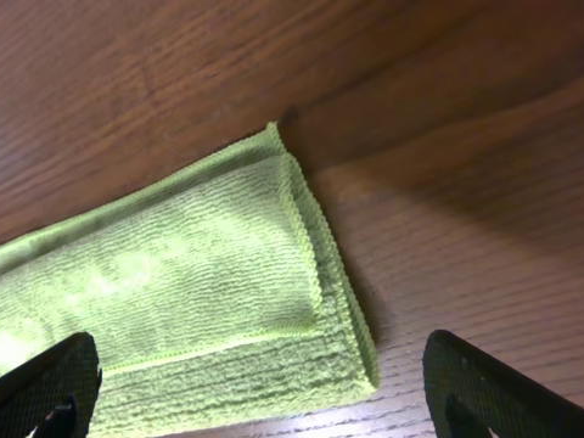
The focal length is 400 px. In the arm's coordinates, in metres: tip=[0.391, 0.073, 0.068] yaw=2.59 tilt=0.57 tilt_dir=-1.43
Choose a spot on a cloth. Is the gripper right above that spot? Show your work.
Cloth: at (192, 271)
Spot straight below the gripper: (310, 314)
Gap right in the picture ~ -0.054 m
Gap up in the picture ~ 0.011 m
Picture right, in the arm's axes = (cos(yaw), sin(yaw)) = (cos(2.59), sin(2.59)) = (-0.852, 0.524)
Picture up, in the arm's axes = (-sin(yaw), cos(yaw)) = (-0.524, -0.852)
Move = gap right * picture right + gap up * picture up = -0.054 * (-0.852, 0.524) + 0.011 * (-0.524, -0.852) = (0.040, -0.038) m
Goal = tip + move = (0.391, 0.073) + (0.040, -0.038) = (0.431, 0.035) m
Distance to move = sqrt(0.040**2 + (-0.038)**2) = 0.055 m
Lined up (within 0.02 m)? 0.055 >= 0.02, so no
